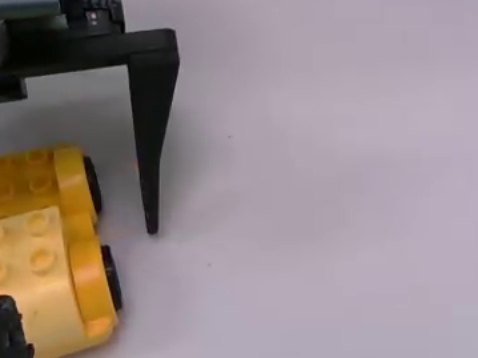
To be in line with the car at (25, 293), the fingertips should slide 9 centimeters left.
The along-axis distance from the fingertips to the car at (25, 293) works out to 7 centimeters.
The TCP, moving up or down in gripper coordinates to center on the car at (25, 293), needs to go 6 centimeters down.
